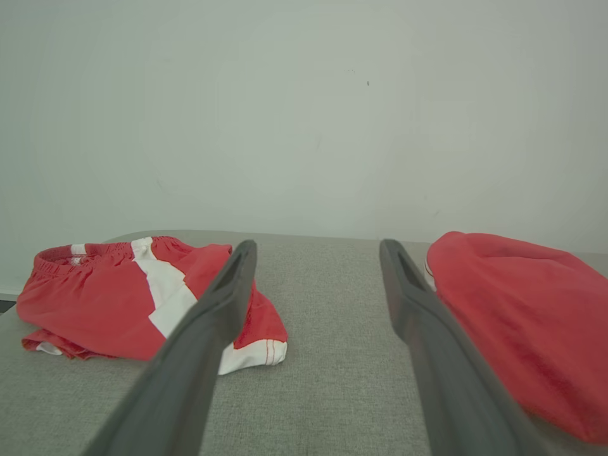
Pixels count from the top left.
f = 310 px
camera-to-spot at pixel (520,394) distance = 21.2cm
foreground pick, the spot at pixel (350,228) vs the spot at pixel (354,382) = the spot at pixel (354,382)
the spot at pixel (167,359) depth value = 6.3cm
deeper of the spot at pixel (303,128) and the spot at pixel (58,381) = the spot at pixel (303,128)
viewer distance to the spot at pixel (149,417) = 5.3cm
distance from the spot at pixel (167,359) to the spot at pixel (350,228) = 60.9cm
